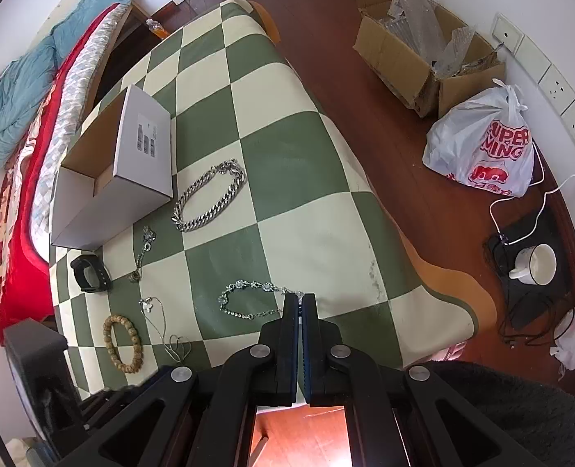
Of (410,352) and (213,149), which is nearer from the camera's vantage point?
(410,352)

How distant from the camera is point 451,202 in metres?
0.53

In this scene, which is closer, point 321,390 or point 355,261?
point 321,390

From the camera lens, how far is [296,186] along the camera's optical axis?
188 millimetres

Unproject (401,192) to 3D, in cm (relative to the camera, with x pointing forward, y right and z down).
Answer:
(57.8, 28.2, -10.4)

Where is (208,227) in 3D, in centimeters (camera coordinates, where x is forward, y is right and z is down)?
(21.0, -6.8, -0.5)

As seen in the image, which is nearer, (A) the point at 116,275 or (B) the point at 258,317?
(B) the point at 258,317

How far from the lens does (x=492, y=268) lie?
18.29 inches

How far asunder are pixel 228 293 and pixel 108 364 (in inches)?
9.52

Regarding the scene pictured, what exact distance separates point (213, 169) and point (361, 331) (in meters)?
0.18

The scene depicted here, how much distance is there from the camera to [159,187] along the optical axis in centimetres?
21.2

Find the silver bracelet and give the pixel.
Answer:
[249,300]

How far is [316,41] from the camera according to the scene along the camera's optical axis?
753 mm

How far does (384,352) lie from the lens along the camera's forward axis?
0.485 feet

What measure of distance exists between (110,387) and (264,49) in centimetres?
47.3

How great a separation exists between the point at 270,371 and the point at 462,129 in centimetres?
58.6

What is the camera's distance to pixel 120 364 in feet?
0.75

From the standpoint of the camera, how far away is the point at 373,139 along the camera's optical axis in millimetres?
625
